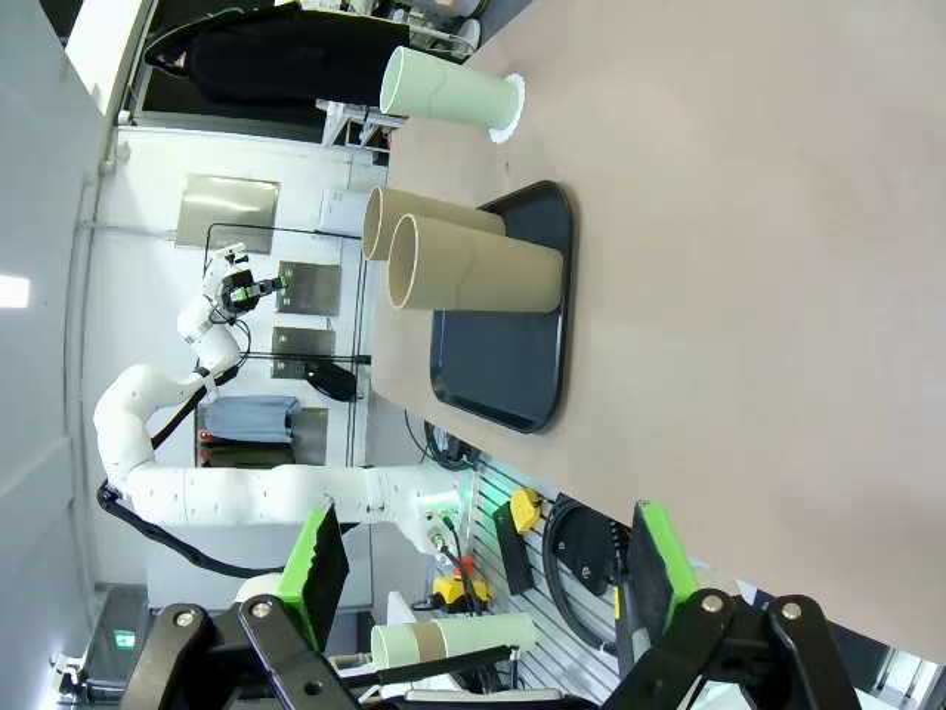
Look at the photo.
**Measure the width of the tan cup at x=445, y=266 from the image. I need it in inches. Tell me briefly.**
2.8 inches or so.

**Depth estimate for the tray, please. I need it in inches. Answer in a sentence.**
The tray sits about 25.0 inches away.

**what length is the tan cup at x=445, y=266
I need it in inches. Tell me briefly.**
Somewhere around 6.5 inches.

